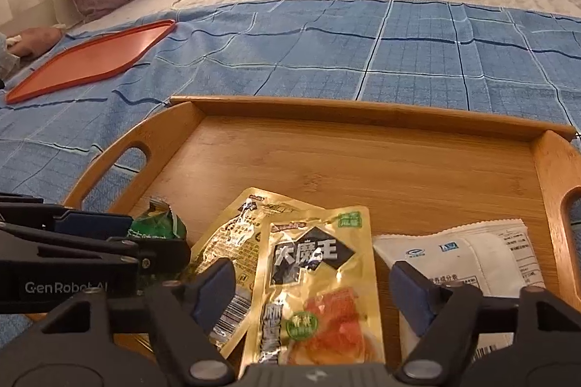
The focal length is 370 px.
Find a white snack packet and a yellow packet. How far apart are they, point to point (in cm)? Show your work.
White snack packet: pixel (492, 256), depth: about 16.2 cm
Yellow packet: pixel (314, 289), depth: about 18.5 cm
Gap across the image: about 8.9 cm
Depth gap = 18.5 - 16.2 = 2.3 cm
Total distance = sqrt(gap across the image^2 + depth gap^2) = sqrt(8.9^2 + 2.3^2) = 9.2 cm
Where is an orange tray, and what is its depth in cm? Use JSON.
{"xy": [93, 61], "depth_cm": 58.9}
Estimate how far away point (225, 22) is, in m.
0.596
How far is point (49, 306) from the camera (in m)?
0.095
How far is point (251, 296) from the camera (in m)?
0.188
